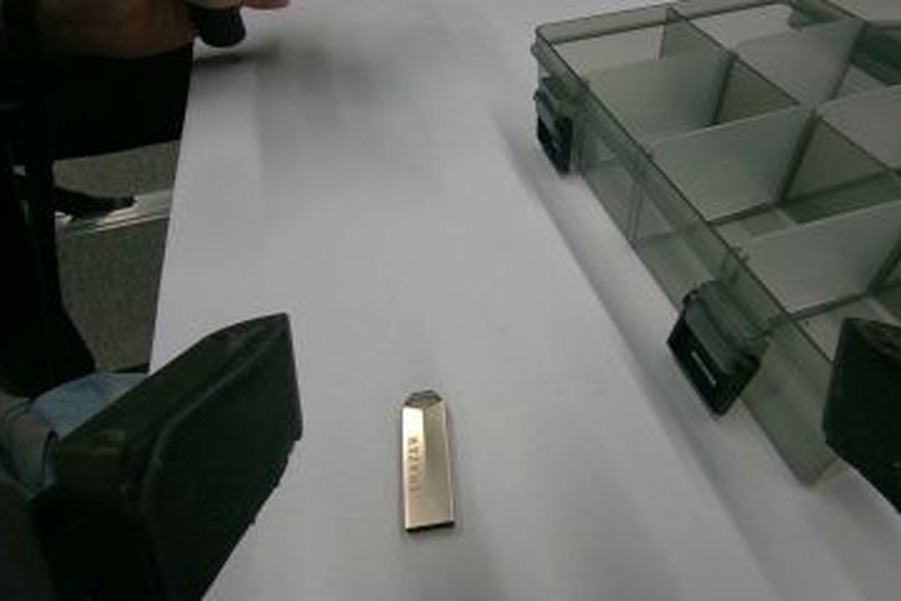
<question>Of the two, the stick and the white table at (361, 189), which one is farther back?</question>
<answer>white table</answer>
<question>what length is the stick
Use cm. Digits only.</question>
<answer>3.7</answer>
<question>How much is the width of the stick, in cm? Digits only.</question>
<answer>1.3</answer>
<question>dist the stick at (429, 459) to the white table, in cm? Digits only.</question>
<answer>12.9</answer>
